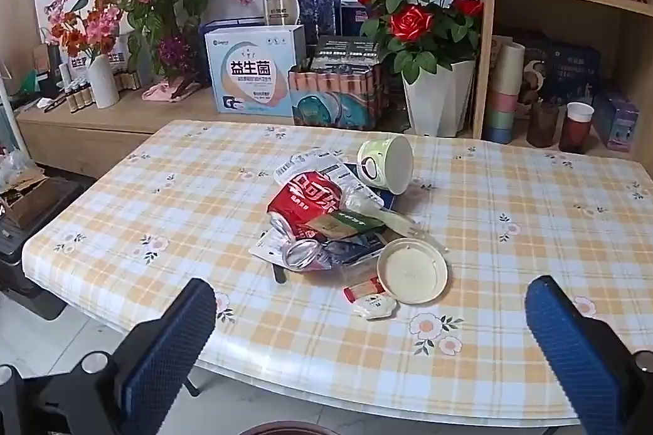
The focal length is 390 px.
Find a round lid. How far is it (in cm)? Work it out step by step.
Position in the image: (411, 266)
Opposite edges: (377, 271), (447, 271)
Size in pixels = 447 - 377 = 70 px
True size ≈ 9.5 cm
Depth = focal length × true size / size in pixels = 390 × 9.5 / 70 = 52.9 cm
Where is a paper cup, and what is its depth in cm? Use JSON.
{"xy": [387, 159], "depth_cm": 54.1}
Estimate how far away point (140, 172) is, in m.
0.73
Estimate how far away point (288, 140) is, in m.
0.83
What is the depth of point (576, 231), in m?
0.56
